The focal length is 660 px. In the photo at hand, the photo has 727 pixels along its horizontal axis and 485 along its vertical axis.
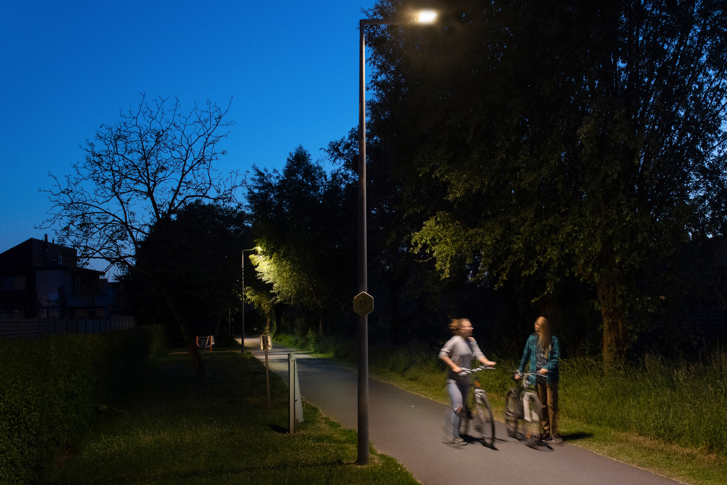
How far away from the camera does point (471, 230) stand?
15916mm

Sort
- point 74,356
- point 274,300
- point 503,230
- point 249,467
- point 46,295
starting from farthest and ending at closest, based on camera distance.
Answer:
point 46,295 → point 274,300 → point 503,230 → point 74,356 → point 249,467

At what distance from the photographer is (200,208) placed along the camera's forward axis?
20116 millimetres

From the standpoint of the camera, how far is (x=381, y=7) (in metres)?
18.2

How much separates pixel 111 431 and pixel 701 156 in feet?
42.2

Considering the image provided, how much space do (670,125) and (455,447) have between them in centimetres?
846

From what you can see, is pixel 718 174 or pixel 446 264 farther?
pixel 446 264

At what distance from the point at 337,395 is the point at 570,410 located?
7285 millimetres

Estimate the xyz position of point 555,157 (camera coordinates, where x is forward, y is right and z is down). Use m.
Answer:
(13.50, 3.91, -1.73)

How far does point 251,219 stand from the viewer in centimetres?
3879

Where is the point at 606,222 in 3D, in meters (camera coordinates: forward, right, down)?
(13.37, 4.89, -0.40)

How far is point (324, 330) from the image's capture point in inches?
1683

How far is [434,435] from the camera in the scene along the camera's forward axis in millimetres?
11476

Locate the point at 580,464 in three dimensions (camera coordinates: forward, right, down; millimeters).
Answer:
(8870, 2895, 2969)

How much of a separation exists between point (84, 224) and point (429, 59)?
10505mm

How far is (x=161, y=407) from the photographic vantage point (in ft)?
49.9

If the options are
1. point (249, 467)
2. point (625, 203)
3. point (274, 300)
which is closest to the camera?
point (249, 467)

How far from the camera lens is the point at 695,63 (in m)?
13.6

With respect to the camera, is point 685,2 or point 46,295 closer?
point 685,2

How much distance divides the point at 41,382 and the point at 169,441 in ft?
10.7

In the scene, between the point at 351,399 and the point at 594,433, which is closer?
the point at 594,433

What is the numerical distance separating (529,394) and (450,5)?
364 inches

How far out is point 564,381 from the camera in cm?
1403
